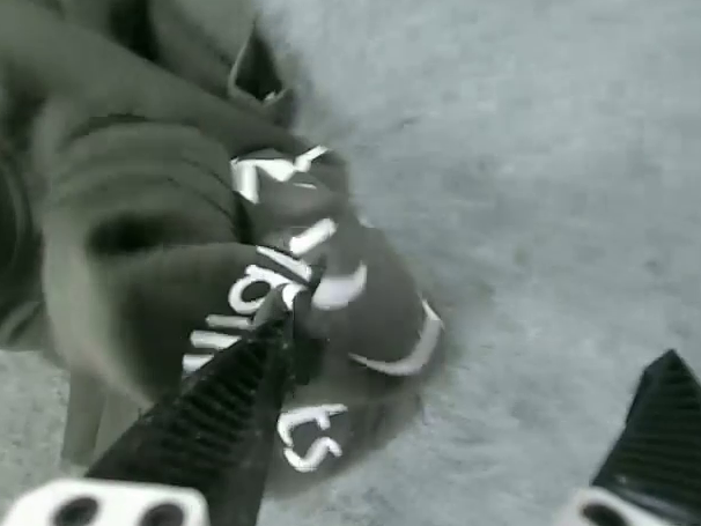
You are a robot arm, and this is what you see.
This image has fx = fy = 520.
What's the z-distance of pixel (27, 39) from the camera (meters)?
Maybe 0.147 m.
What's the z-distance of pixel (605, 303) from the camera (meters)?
Maybe 0.180 m.
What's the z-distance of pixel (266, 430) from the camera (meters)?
Maybe 0.106 m.
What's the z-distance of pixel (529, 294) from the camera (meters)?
Maybe 0.180 m.
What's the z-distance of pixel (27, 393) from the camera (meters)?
Maybe 0.206 m.
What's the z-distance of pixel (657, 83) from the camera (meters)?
Maybe 0.151 m.
